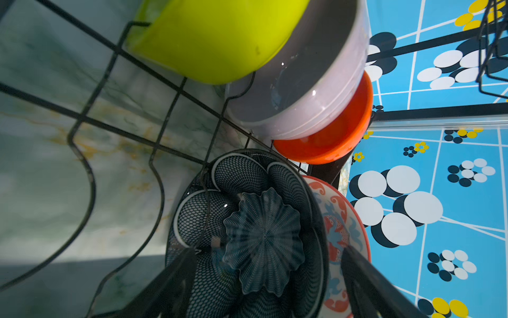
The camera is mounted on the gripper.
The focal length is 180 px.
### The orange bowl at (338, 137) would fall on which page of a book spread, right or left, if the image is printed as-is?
right

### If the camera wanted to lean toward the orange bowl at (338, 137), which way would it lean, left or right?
right

